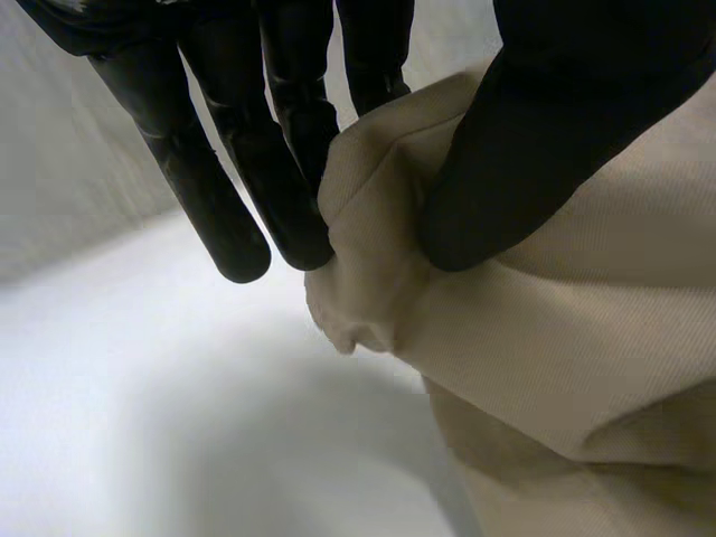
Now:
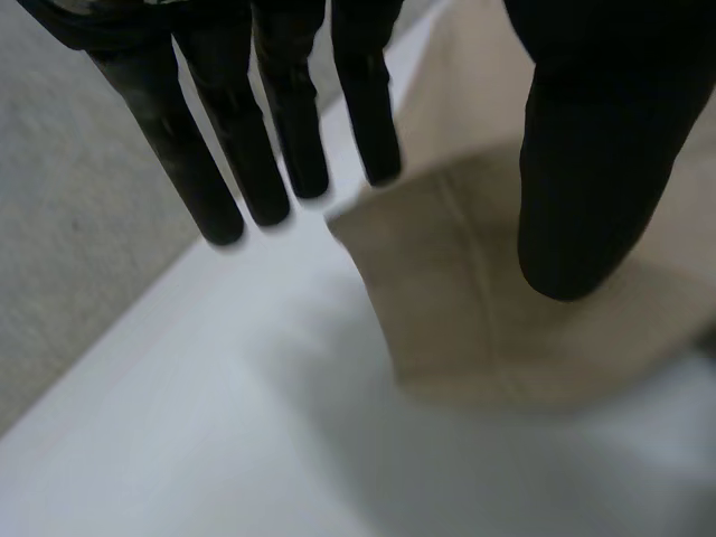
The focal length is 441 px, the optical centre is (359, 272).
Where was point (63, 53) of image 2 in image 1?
out of view
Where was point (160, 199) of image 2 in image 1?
[1, 233]
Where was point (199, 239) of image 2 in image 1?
[34, 286]
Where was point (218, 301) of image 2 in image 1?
[10, 366]
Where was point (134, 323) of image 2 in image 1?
out of view
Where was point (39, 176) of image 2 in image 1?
out of view
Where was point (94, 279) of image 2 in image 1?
out of view
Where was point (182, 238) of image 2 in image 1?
[14, 280]
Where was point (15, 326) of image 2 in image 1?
out of view
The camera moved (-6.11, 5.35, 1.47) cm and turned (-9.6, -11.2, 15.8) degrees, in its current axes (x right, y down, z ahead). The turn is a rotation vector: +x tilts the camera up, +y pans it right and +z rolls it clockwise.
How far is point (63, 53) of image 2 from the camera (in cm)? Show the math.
In image 1: out of view, so can't triangulate
Depth by eye ≈ 43.4 cm
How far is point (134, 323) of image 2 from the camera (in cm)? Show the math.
In image 1: out of view, so can't triangulate
Depth by eye ≈ 46.8 cm
